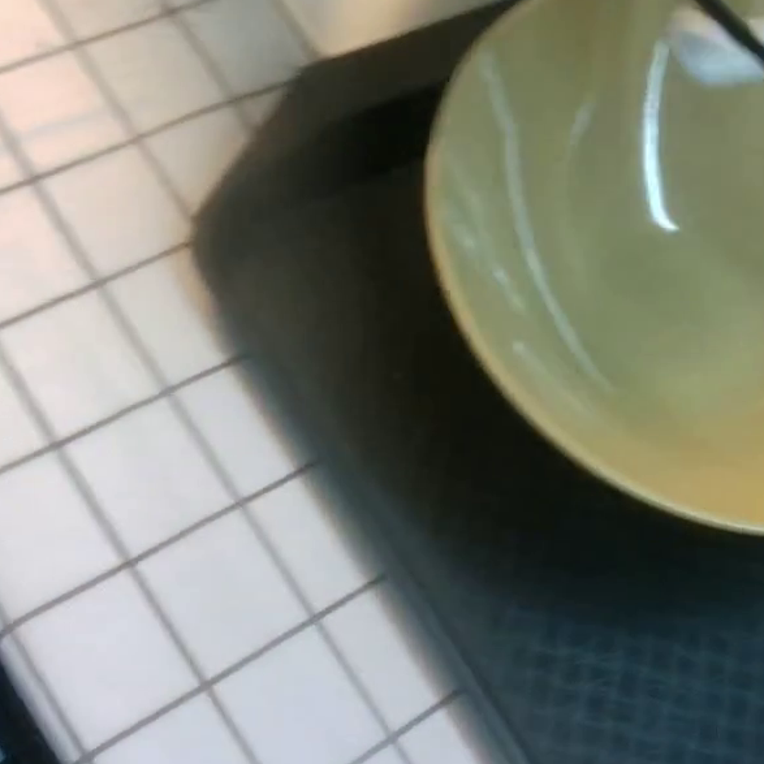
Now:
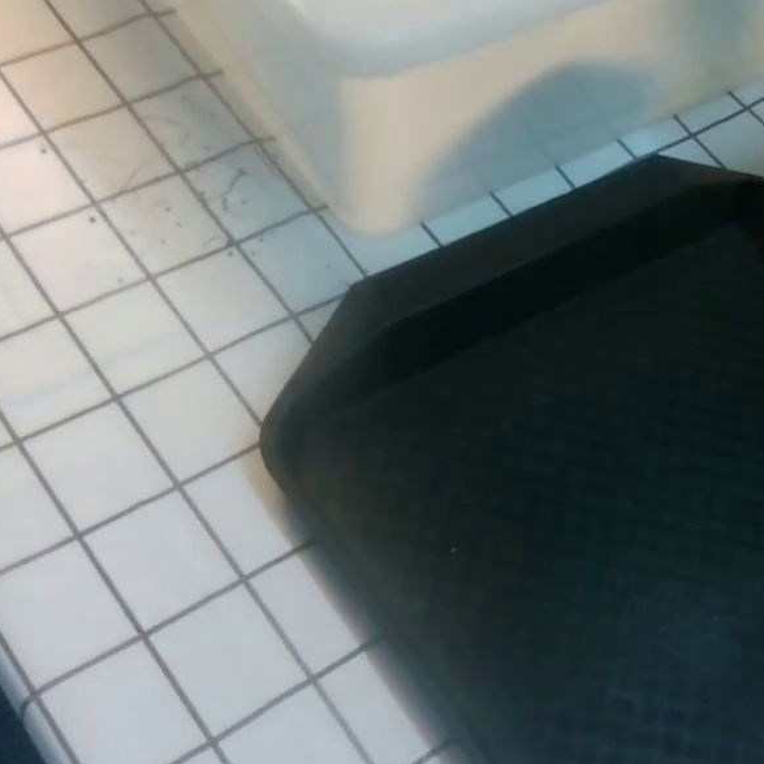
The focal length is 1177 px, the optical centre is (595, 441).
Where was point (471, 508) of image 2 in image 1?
[421, 330]
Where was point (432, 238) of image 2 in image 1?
[390, 27]
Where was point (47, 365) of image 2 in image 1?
out of view
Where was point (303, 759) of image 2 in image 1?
[231, 583]
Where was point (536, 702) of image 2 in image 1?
[480, 538]
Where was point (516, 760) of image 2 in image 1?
[455, 597]
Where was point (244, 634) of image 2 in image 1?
[169, 449]
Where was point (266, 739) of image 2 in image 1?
[190, 561]
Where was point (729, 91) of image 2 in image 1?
out of view
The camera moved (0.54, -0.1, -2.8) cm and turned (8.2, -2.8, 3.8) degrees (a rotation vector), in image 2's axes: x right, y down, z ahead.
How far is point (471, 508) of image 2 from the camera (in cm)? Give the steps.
Match in image 1: (421, 330)
Lens distortion: small
Corrected for the turn = (421, 330) rotated by (-8.2, 2.8, -3.8) degrees = (478, 509)
Parallax in x = 478 - 471 = 7 px, too small to triangulate
Estimated depth ≈ 46.2 cm
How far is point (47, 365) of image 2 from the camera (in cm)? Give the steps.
Match in image 1: out of view, so can't triangulate
Estimated depth ≈ 46.2 cm
